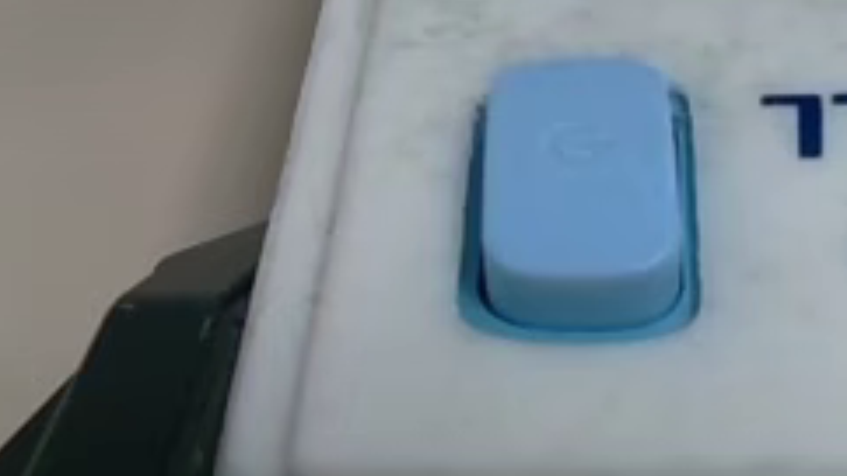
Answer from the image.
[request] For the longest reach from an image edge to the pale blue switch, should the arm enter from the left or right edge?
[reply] Left.
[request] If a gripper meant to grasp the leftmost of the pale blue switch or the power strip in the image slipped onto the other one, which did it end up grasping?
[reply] The power strip.
